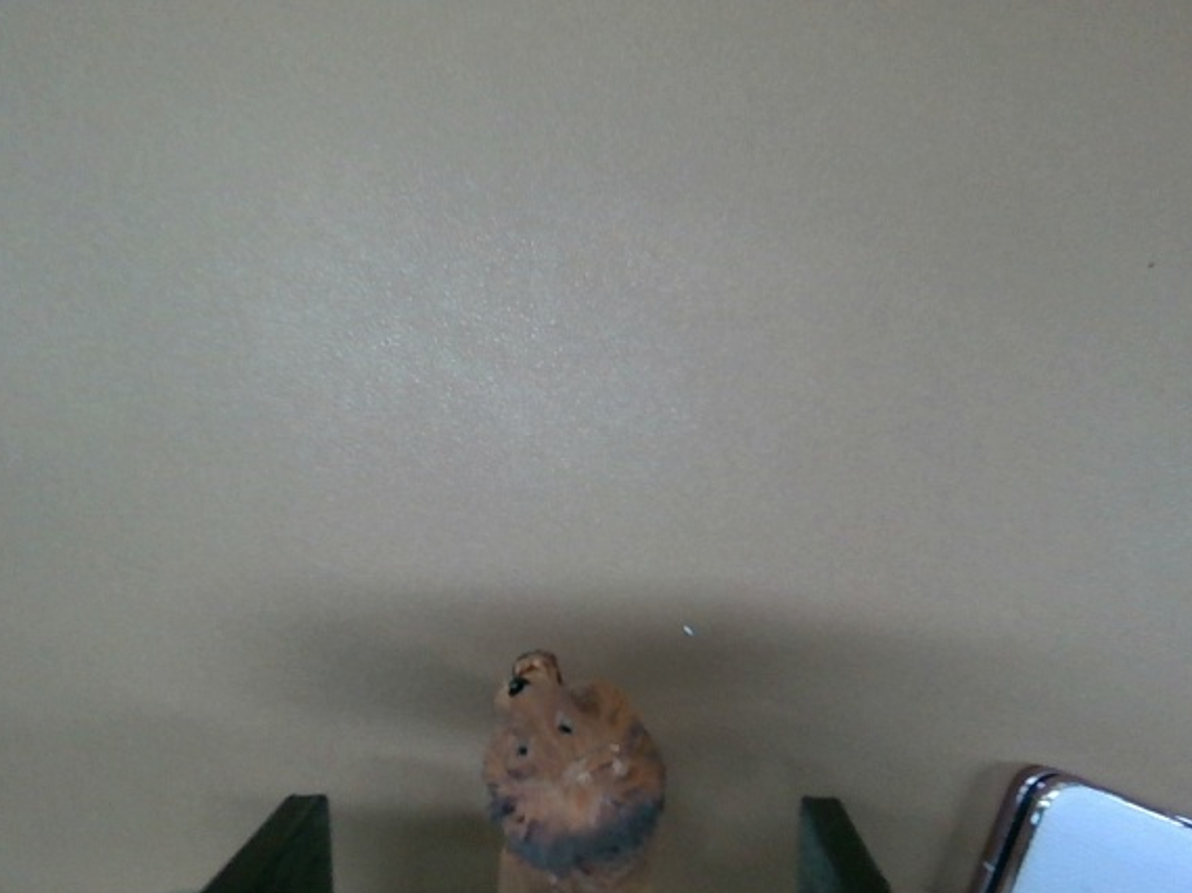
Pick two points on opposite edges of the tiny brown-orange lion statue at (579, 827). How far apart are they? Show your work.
Real span: about 2.8 cm
Edge pixels: (500, 827), (655, 827)
Span in pixels = 655 - 500 = 155 px
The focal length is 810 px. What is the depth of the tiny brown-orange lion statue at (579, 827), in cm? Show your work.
Distance from the camera = focal length * real span / span in pixels = 810 * 2.8 / 155 = 14.6 cm
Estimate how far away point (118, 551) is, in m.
0.20
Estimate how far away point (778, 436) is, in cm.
20.6
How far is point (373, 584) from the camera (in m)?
0.20
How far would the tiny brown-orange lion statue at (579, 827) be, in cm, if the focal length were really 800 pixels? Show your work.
Distance from the camera = focal length * real span / span in pixels = 800 * 2.8 / 155 = 14.5 cm
